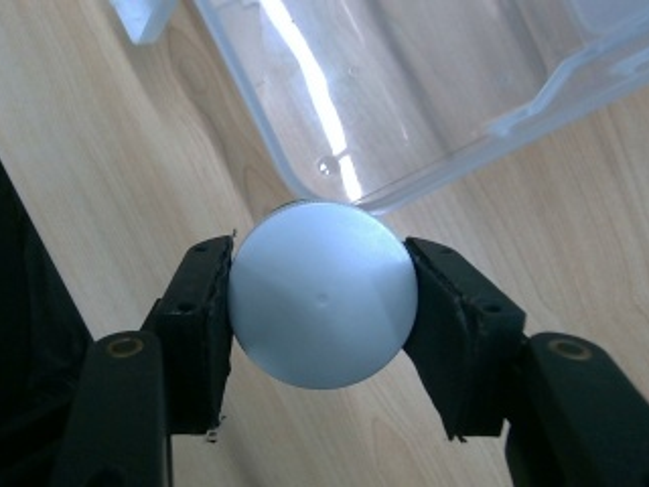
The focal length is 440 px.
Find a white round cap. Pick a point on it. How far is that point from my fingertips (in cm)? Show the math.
Where the fingertips would meet: pixel (314, 268), depth: about 11.2 cm
White round cap: pixel (323, 281), depth: about 8.5 cm
Forward = object depth - fingertip depth = 8.5 - 11.2 = -2.7 cm
Right of the fingertips: about 0.0 cm
Down from the fingertips: about 0.1 cm
Distance = sqrt(forward^2 + right^2 + down^2) = sqrt((-2.7)^2 + 0.0^2 + 0.1^2) = 2.7 cm
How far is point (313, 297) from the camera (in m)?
0.085
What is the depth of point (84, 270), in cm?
27.3
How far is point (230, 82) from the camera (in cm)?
27.0
